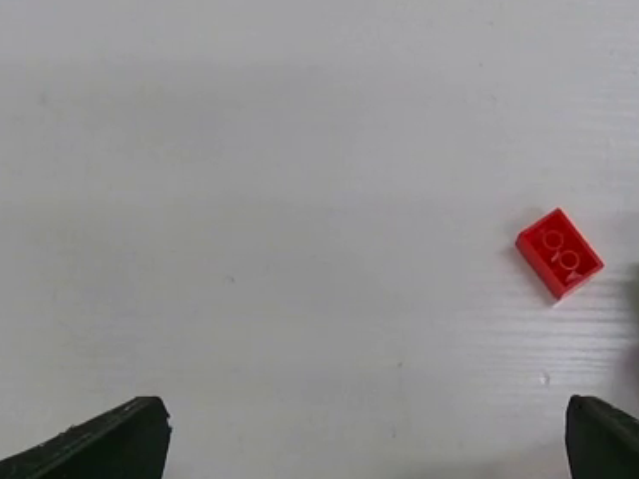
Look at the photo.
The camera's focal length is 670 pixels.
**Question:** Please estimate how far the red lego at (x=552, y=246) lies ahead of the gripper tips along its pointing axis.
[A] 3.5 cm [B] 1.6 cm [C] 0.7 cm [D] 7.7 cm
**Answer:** [D] 7.7 cm

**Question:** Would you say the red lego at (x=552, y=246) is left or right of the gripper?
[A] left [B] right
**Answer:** [B] right

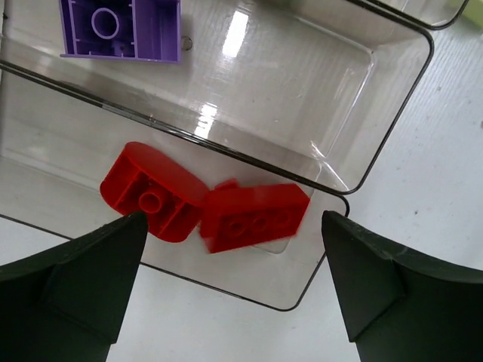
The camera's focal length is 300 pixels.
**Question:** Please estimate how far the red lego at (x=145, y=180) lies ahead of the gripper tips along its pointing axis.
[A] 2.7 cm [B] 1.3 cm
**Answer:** [A] 2.7 cm

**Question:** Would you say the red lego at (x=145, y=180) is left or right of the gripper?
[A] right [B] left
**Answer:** [B] left

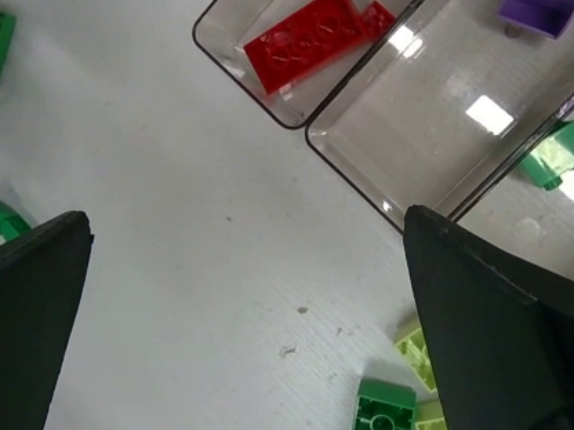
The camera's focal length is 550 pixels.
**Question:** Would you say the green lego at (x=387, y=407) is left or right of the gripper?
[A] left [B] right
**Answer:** [B] right

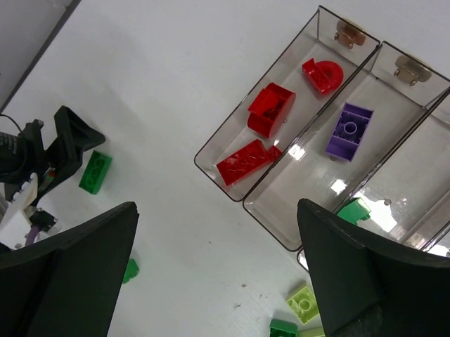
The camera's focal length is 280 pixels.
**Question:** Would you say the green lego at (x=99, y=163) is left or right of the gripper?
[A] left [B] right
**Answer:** [A] left

